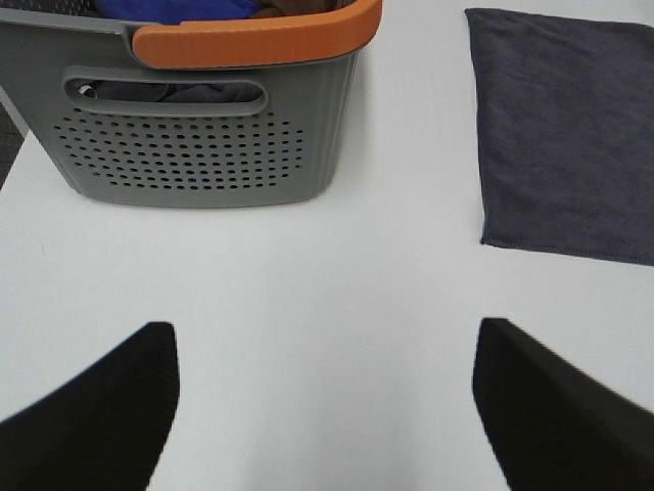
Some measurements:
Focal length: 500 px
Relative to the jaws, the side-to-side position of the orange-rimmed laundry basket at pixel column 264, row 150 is 0.04 metres left.
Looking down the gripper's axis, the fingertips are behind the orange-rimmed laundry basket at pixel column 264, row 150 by 0.26 metres.
